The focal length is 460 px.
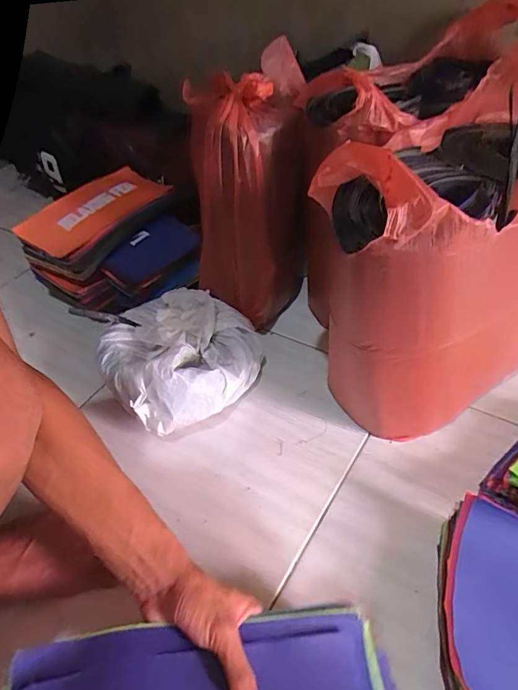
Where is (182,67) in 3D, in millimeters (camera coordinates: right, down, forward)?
(-193, -698, 1159)

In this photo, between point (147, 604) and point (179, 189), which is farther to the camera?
point (179, 189)

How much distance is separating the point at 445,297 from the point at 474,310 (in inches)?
1.98

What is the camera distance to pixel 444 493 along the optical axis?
560 mm

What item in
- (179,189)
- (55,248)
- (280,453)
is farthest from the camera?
(179,189)

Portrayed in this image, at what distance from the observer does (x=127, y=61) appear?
1255 millimetres

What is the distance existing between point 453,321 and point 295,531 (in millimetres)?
300

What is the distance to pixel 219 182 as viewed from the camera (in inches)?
25.38

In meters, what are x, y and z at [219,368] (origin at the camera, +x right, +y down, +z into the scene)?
(-0.055, 0.032, 0.644)

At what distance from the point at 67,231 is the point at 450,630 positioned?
2.557ft

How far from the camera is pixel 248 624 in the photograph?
40.6 centimetres

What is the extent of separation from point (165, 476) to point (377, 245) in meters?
0.413

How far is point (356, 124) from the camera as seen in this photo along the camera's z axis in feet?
1.790

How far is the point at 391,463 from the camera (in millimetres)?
601

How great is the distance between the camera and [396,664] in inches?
17.54

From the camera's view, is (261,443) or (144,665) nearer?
(144,665)

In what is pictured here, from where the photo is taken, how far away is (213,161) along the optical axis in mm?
635

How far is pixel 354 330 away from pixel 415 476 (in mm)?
234

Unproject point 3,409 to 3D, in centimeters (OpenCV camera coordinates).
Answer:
(-12.1, 3.1, 21.9)

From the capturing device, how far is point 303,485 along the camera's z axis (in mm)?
588

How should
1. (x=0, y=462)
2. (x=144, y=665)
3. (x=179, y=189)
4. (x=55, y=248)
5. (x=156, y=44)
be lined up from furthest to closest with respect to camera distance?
(x=156, y=44)
(x=179, y=189)
(x=55, y=248)
(x=144, y=665)
(x=0, y=462)

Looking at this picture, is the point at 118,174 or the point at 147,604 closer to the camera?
the point at 147,604

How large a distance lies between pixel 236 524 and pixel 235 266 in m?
0.360
